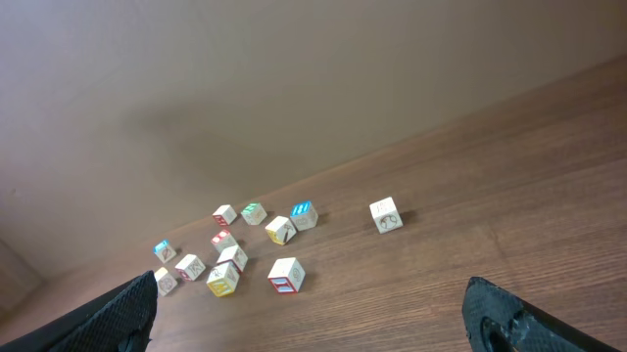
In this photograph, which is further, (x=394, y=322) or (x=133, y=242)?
(x=133, y=242)

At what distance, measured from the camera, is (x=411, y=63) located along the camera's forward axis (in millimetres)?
544

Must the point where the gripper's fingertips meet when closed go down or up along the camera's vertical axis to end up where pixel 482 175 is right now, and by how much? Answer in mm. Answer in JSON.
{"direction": "up", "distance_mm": 34}

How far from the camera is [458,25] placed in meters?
0.512

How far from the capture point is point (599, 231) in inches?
10.58

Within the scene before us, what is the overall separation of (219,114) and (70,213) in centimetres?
49.4

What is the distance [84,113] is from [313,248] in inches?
22.22

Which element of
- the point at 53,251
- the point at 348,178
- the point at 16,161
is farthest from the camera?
the point at 53,251

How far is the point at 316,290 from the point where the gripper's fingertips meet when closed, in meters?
0.286

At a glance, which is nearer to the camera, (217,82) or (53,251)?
(217,82)

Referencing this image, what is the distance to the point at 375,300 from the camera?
1.034ft

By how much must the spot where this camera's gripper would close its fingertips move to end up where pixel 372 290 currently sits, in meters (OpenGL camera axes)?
(0.064, -0.085, -0.232)

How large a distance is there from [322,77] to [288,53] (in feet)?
0.241

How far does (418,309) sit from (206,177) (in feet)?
1.745

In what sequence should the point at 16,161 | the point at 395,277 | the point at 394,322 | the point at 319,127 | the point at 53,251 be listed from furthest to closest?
the point at 53,251 → the point at 16,161 → the point at 319,127 → the point at 395,277 → the point at 394,322

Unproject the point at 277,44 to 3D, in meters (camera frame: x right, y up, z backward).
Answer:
(-0.057, 0.228, -0.553)

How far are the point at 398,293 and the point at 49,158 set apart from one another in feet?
2.616

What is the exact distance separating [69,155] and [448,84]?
2.622 feet

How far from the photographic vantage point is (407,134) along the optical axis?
1.973ft

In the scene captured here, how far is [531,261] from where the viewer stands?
27.3cm

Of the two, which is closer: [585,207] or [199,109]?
[585,207]

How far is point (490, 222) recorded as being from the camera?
0.332 meters

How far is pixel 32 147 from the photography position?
0.698 metres

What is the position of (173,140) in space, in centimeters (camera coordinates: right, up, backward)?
(-28.3, 7.2, -65.7)

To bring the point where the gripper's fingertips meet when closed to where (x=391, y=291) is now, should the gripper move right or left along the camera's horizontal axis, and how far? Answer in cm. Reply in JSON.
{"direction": "right", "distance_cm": 8.0}

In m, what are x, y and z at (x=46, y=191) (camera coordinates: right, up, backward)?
(-0.631, -0.038, -0.752)

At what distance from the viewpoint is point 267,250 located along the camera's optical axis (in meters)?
0.486
